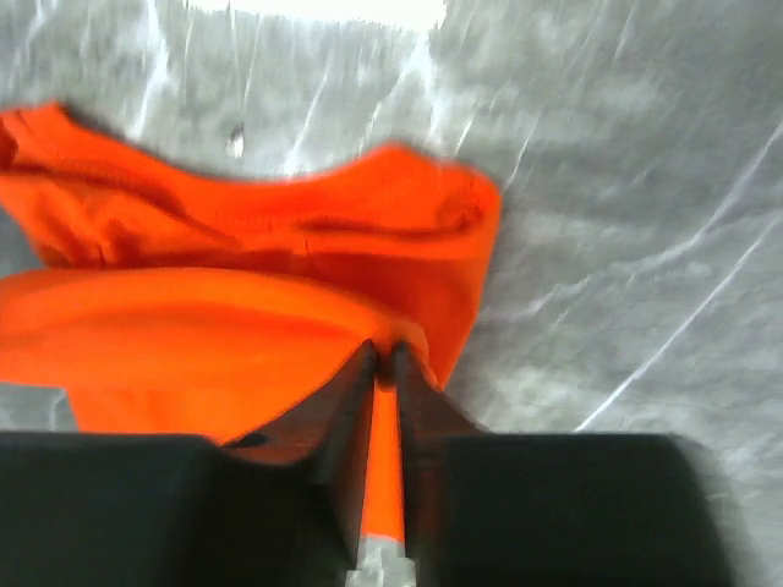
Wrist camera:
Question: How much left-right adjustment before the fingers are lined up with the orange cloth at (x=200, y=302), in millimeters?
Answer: left: 75

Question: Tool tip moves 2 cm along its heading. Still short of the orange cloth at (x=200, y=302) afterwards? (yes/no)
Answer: Yes.

